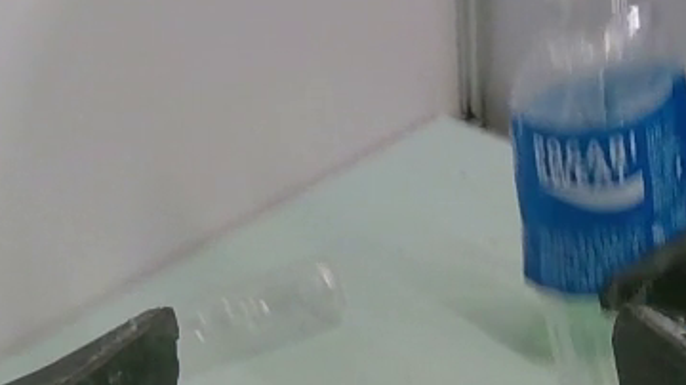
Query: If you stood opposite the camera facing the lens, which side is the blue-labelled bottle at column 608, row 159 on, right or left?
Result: left
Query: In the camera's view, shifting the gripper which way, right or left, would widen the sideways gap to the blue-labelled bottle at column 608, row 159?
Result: left
